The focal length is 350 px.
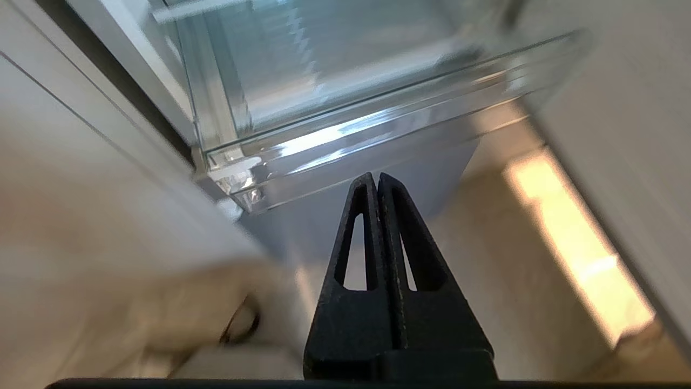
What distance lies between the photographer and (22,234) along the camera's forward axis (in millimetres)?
645

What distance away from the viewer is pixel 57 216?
0.64m

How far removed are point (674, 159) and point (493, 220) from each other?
1.04 metres

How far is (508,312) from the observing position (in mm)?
1222

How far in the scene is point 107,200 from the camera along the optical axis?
0.66 m

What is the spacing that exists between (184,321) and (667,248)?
1235 mm

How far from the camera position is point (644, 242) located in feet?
1.36

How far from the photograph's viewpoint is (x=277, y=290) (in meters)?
1.25

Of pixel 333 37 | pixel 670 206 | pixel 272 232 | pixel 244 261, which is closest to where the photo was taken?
pixel 670 206

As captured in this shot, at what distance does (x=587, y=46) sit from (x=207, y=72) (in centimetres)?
48.1

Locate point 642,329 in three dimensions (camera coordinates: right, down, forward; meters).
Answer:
(0.992, 0.455, 1.160)

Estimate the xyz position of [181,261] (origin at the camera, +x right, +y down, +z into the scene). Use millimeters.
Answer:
(-470, 192, 993)

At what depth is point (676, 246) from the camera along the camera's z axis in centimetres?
38.0

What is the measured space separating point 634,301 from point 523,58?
1.26 m

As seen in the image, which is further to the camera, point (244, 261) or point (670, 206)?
point (244, 261)

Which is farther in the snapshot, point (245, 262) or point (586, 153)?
point (245, 262)

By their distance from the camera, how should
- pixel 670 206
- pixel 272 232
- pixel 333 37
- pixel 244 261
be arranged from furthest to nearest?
pixel 244 261 → pixel 272 232 → pixel 333 37 → pixel 670 206

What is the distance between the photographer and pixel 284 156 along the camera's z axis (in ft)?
1.26

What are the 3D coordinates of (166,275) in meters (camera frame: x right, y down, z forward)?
(-0.538, 0.246, 1.043)

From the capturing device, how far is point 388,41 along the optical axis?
1.879ft

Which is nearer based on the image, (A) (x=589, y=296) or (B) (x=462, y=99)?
(B) (x=462, y=99)

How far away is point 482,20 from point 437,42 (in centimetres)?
8.0

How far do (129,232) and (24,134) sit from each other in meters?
0.35
